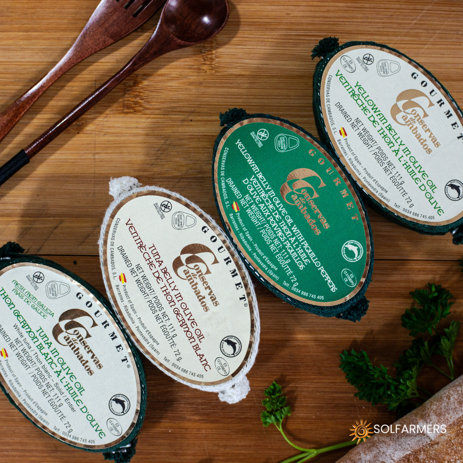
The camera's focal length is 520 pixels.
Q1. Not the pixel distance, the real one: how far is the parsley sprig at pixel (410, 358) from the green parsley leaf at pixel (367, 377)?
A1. Approximately 0.03 metres.

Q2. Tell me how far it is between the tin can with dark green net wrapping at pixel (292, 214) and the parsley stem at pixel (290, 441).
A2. It comes to 0.12 metres.

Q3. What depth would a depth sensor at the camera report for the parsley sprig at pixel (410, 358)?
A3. Maybe 0.27 metres.

